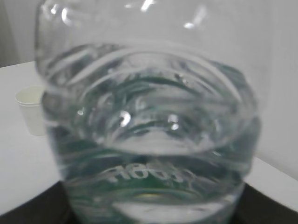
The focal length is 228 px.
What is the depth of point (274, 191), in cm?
43.4
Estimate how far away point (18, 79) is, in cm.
68.9
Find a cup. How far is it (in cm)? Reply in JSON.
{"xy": [30, 109], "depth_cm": 43.6}
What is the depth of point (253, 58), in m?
0.419
